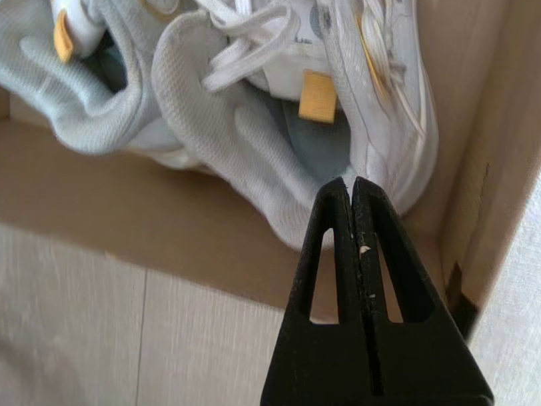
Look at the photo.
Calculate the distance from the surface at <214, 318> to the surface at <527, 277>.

Around 24.3 centimeters.

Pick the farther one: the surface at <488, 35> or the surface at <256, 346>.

The surface at <256, 346>.

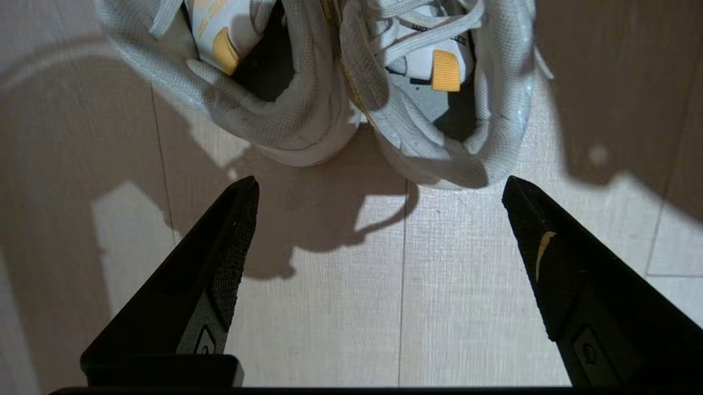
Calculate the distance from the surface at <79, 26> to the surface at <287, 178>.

Around 21.1 centimeters.

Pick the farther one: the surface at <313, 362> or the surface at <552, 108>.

The surface at <313, 362>.

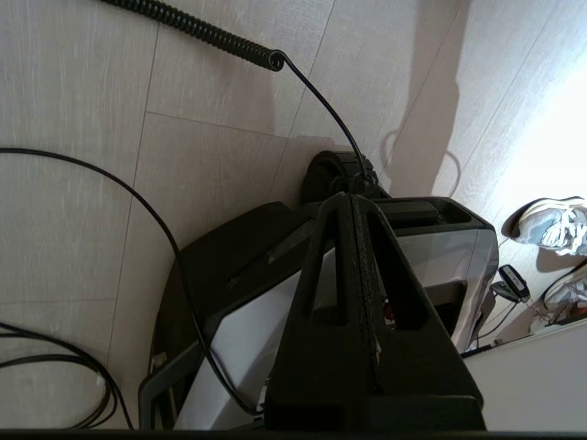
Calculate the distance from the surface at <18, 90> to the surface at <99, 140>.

Around 9.5 centimeters.

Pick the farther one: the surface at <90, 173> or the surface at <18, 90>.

The surface at <90, 173>.

